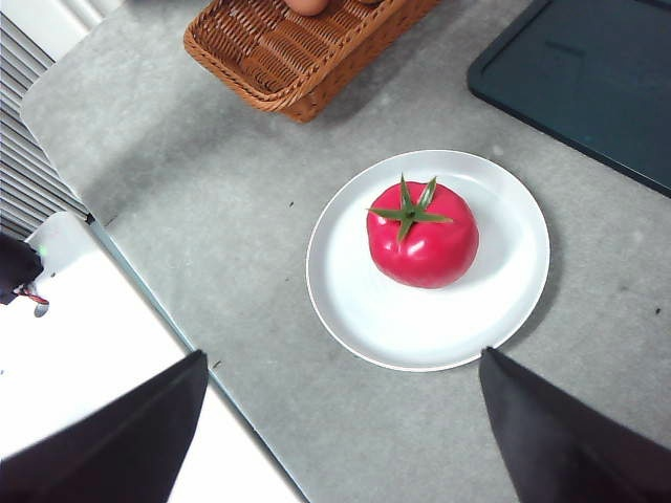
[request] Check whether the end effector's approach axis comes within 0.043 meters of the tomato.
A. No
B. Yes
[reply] A.
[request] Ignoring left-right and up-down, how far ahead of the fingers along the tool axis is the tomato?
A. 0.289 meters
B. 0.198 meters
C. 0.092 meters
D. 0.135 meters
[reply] B.
